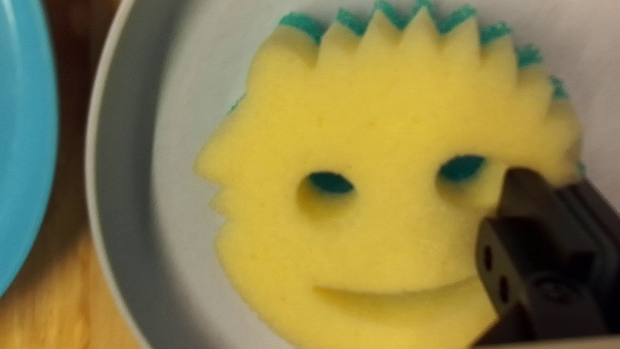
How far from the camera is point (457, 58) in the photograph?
0.141 metres

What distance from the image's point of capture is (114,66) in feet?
0.521

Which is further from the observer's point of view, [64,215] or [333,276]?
[64,215]

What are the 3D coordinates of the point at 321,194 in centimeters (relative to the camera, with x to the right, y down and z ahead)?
(0.3, 0.6, 16.7)

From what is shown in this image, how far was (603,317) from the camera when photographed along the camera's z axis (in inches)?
4.49

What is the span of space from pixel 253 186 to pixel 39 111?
6.4 cm

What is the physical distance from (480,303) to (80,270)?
0.136 m

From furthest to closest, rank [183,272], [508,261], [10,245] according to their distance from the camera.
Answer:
[183,272]
[10,245]
[508,261]

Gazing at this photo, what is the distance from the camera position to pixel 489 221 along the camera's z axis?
0.143m

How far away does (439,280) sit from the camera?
0.163 metres

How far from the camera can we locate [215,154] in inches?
6.05

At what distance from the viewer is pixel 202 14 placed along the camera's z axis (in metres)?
0.174

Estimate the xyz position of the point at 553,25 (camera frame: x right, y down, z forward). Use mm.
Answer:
(71, -43, 184)

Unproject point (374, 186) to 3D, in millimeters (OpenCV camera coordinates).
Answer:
(16, 3, 154)

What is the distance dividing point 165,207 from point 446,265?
9.3 cm

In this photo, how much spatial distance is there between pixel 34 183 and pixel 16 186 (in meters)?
0.016

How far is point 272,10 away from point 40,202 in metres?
0.086

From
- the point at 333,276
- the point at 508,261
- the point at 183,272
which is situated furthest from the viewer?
the point at 183,272

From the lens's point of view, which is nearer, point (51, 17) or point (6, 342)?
point (51, 17)

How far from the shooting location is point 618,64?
0.191 meters

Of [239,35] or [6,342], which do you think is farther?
[6,342]

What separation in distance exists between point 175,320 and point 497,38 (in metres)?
0.138

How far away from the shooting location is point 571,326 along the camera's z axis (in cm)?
10.1
